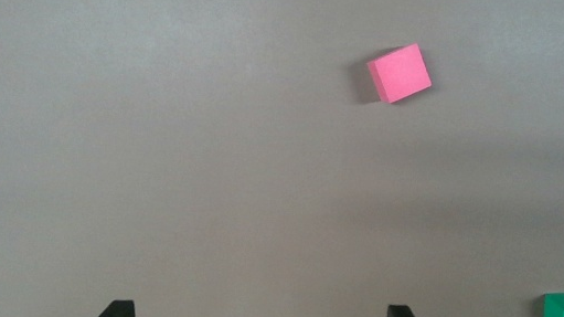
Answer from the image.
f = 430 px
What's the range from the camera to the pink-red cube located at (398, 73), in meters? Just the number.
0.559
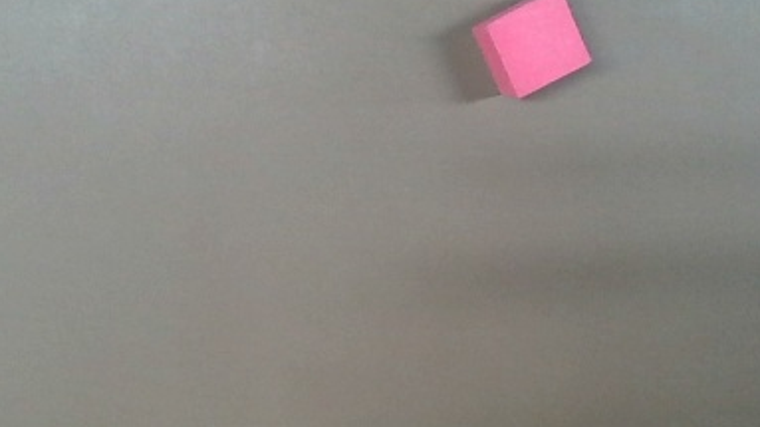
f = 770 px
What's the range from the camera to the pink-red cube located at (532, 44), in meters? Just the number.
0.559
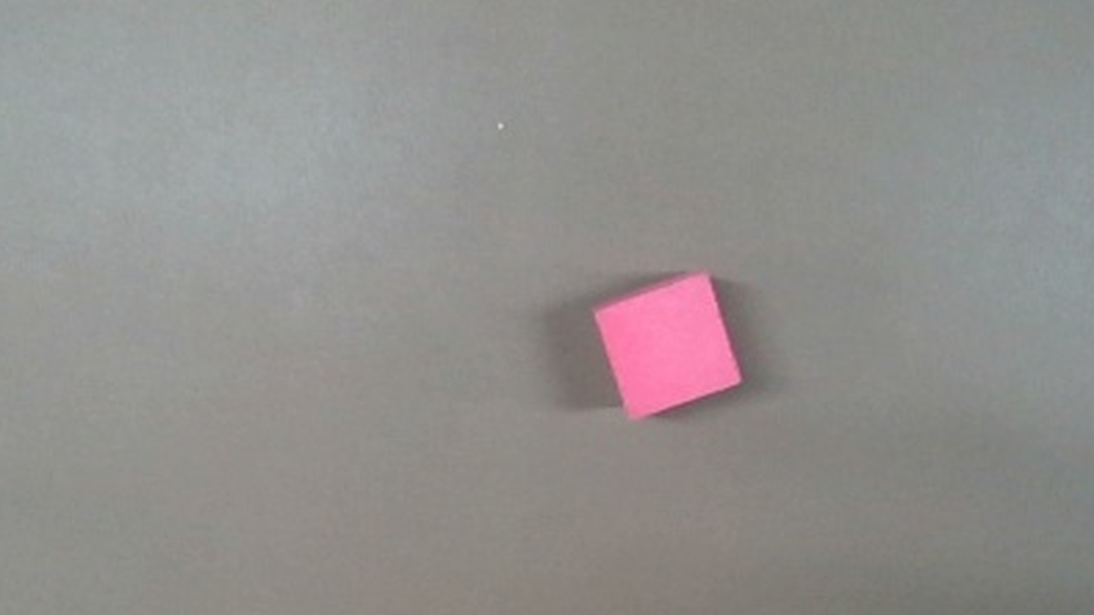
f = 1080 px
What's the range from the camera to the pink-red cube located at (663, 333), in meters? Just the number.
0.545
